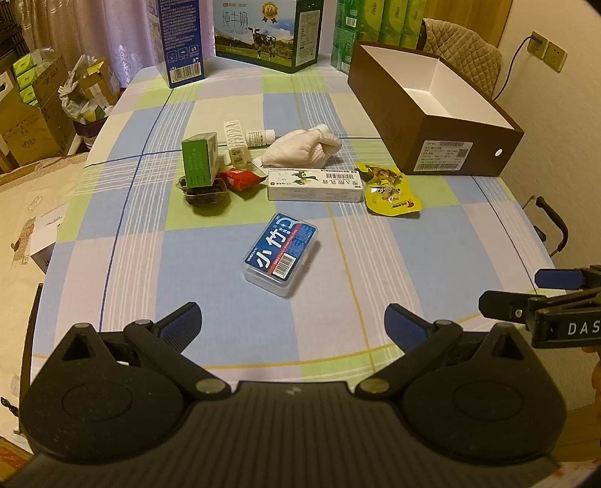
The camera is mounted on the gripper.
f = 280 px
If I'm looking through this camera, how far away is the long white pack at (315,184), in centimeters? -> Around 36.2 centimeters
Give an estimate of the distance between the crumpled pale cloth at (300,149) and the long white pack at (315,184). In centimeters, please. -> Around 5.4 centimeters
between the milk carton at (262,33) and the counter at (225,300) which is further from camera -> The milk carton
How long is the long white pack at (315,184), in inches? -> Around 5.1 inches
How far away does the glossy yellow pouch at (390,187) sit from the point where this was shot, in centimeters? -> Around 38.0 centimeters
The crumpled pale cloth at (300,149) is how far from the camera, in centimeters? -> Around 37.0 centimeters
